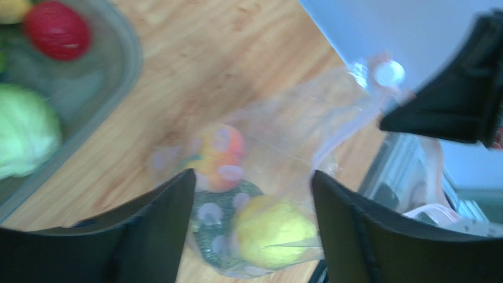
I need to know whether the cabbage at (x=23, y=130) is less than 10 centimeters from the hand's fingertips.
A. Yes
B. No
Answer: B. No
